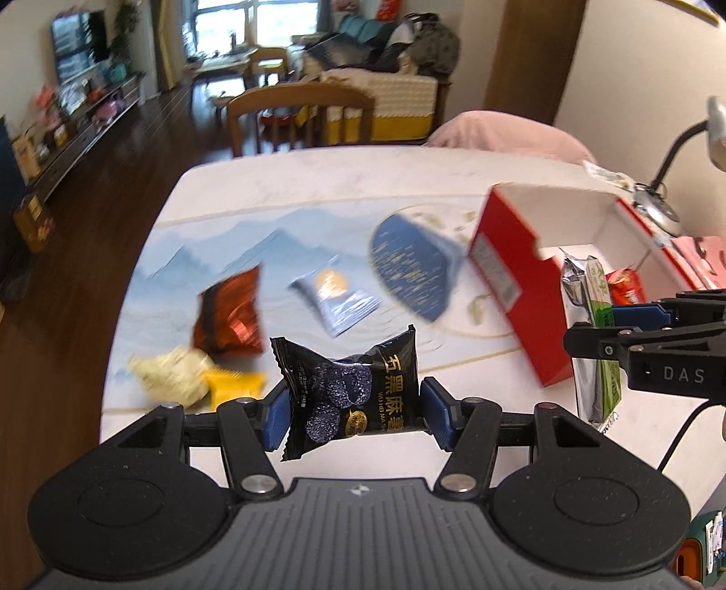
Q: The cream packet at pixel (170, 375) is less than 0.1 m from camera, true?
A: No
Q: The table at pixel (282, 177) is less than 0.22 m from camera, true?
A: No
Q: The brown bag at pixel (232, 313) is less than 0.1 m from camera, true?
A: No
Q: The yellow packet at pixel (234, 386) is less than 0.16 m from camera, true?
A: No
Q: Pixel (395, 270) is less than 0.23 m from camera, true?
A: No
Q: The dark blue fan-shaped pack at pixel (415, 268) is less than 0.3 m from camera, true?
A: No
